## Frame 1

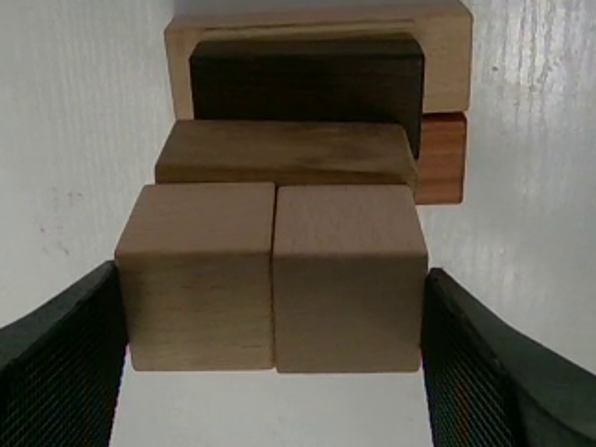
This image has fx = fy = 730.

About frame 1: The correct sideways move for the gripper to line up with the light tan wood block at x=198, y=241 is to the left.
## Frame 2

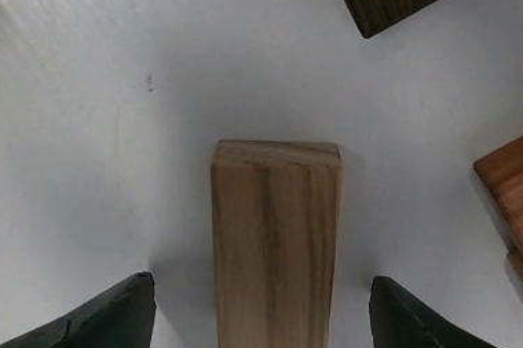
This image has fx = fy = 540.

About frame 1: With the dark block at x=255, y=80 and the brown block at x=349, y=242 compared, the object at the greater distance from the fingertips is the dark block.
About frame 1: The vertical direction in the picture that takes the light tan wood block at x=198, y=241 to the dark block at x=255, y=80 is up.
